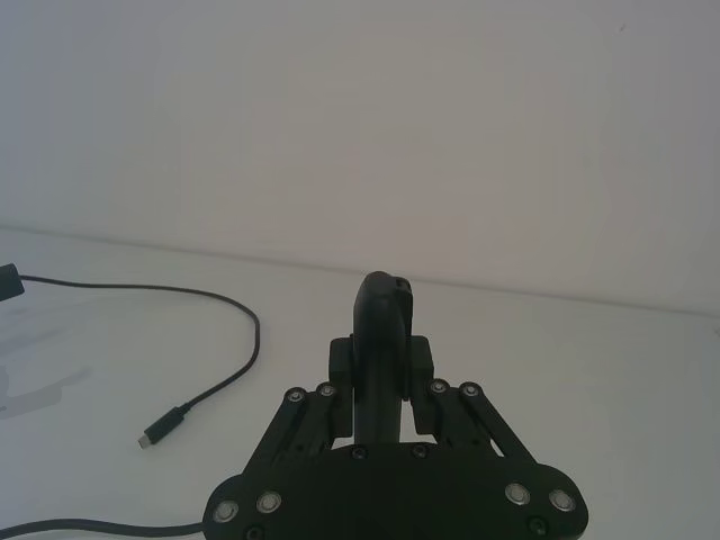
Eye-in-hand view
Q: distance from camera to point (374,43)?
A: About 0.474 metres from the camera.
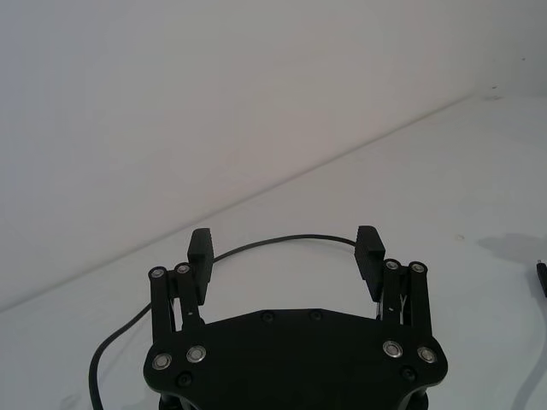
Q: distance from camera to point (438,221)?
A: About 0.358 metres from the camera.
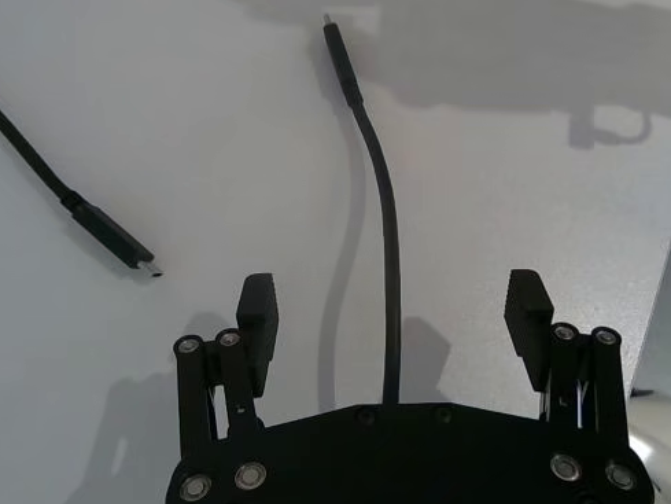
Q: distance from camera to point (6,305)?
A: About 0.173 metres from the camera.
